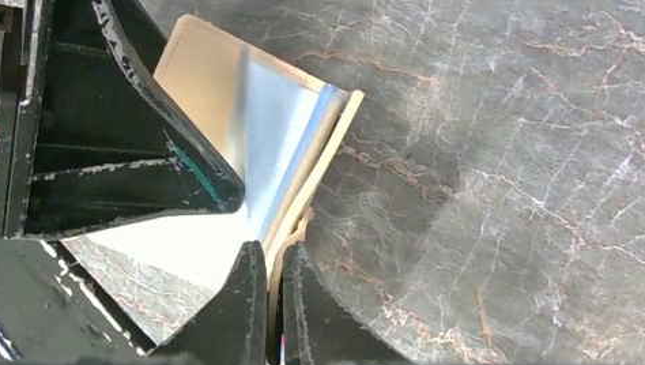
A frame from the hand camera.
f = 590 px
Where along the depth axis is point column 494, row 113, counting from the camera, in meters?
0.233 m
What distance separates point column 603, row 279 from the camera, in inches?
8.5 in
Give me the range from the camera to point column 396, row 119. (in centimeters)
24.6 cm
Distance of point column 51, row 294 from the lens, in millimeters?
303 mm
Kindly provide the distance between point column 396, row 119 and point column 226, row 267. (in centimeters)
9.7 cm
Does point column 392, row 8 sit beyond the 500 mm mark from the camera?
nope
